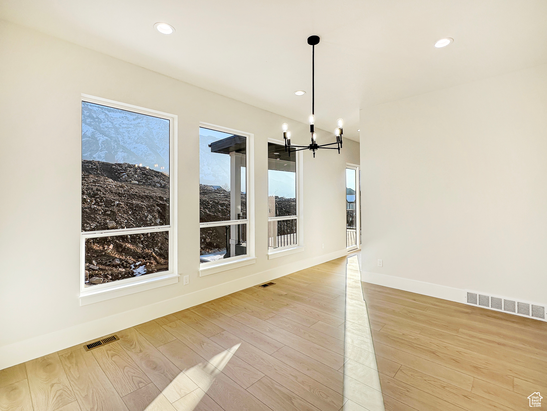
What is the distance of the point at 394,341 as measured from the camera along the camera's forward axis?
2.51m

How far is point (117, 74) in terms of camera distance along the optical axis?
9.18ft

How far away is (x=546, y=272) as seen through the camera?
2.96 m

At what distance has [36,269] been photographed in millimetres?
2320

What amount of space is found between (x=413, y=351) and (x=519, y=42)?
10.1 feet

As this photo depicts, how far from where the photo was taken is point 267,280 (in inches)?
174

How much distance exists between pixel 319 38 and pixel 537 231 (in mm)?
3204

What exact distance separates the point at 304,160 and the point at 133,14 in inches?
141

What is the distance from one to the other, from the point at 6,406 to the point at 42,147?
195cm

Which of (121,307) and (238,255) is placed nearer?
(121,307)

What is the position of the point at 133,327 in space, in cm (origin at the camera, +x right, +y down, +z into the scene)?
(-150, 131, 284)

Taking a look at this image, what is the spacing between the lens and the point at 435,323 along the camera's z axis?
2887 millimetres

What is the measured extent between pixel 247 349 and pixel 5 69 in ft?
10.3

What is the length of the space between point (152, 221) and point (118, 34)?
189 centimetres

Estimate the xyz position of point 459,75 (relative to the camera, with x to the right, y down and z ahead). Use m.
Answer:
(2.24, -1.57, 3.20)

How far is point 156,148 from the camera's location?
3.21m

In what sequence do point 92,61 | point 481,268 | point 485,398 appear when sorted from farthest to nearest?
1. point 481,268
2. point 92,61
3. point 485,398

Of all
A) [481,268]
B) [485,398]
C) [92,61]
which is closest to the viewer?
[485,398]

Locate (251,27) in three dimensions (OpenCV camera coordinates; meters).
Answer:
(-0.19, -1.56, 2.32)

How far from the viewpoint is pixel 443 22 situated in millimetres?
2244

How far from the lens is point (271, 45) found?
2.59m

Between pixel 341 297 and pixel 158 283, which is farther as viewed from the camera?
pixel 341 297

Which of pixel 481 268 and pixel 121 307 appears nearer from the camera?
pixel 121 307
